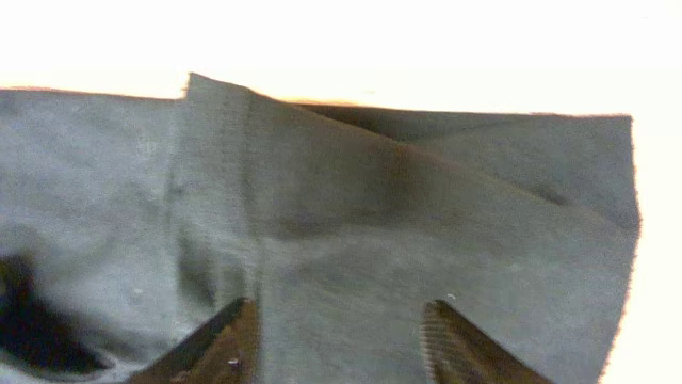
<question>What's the planar correction from the current tool axis to the dark cloth @ (x=405, y=203), in cm? No need to be exact.</question>
<answer>That's 3 centimeters to the right and 1 centimeter up.</answer>
<question>Tell me the along-axis distance from the gripper's tips to the dark cloth @ (x=405, y=203). Give it in cm. No need to be exact.</question>
<answer>Something like 6 centimeters.</answer>
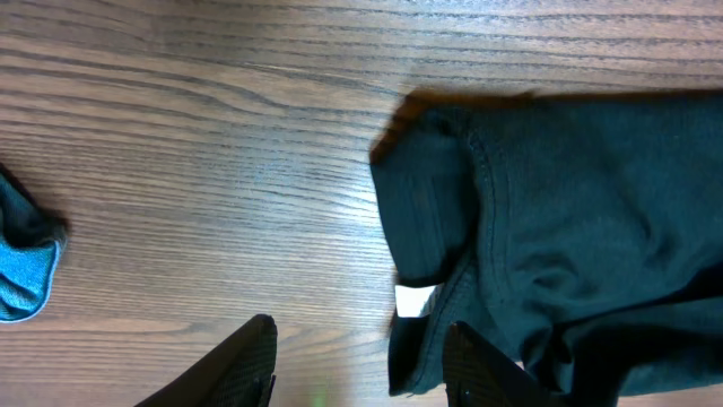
<question>Tell me the along-axis distance from the gripper's tips to the blue scrap @ (x=23, y=271). Give it in cm. No need to be exact.</question>
<answer>Something like 6 centimeters.</answer>
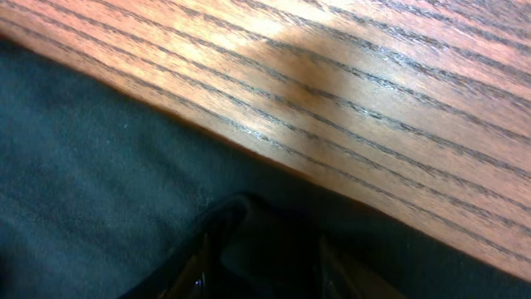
<question>Tell me the along-axis distance from the gripper's tips to the black cloth @ (x=99, y=191). Give it in cm. No need to be exact.</question>
<answer>Something like 2 centimeters.</answer>
